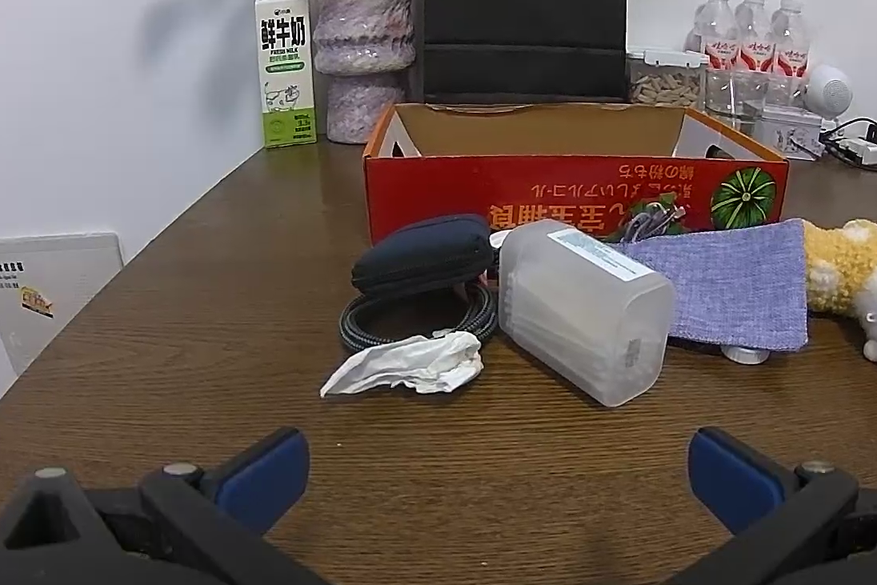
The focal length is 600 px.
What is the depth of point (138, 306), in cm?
36.0
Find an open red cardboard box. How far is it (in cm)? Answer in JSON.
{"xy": [570, 198], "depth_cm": 42.6}
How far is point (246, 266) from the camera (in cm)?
41.9
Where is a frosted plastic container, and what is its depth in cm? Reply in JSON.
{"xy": [586, 310], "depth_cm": 26.5}
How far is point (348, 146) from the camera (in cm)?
73.3
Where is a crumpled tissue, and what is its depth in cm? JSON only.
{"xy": [410, 364], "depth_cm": 27.3}
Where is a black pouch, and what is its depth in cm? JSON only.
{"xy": [422, 254], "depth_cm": 29.1}
